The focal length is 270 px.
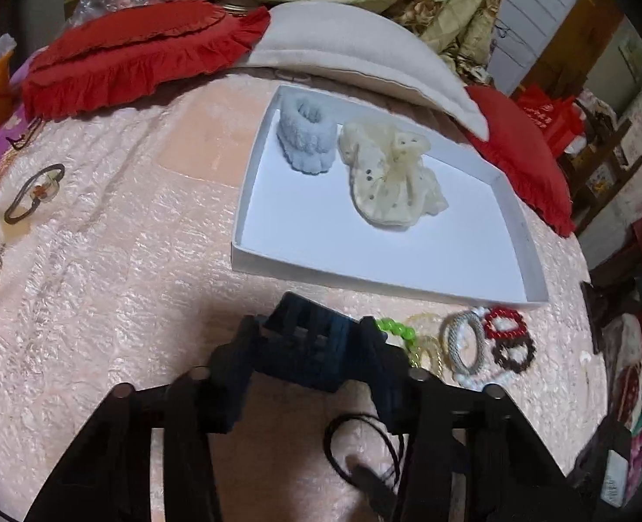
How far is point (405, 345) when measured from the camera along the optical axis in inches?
7.28

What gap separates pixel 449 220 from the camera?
0.865ft

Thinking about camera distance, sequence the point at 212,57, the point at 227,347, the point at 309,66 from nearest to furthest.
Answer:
the point at 227,347 < the point at 212,57 < the point at 309,66

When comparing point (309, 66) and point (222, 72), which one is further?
point (309, 66)

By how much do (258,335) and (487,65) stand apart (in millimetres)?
1326

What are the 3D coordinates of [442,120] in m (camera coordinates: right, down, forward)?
(0.221, -0.250, 0.398)

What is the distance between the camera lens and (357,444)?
0.142 m

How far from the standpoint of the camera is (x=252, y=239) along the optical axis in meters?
0.185

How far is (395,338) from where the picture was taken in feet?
0.608

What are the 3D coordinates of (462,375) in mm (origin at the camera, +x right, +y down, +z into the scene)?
(115, 92, 181)

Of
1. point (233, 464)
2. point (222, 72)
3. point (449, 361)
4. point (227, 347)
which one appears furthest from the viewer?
point (222, 72)

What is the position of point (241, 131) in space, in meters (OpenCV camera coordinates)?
(-0.077, -0.127, 0.232)

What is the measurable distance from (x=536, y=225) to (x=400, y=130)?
0.333 m

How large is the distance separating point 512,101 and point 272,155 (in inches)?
24.33

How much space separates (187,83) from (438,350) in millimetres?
370

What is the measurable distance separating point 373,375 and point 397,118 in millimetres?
287

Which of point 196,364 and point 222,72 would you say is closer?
point 196,364

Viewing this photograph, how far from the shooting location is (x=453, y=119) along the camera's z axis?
0.394 m

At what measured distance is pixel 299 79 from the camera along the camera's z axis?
0.317 metres

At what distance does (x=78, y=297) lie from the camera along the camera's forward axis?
0.406 feet

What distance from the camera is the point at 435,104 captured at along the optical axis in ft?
1.030

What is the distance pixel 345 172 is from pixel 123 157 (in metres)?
0.210

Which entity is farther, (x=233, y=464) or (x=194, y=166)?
(x=194, y=166)
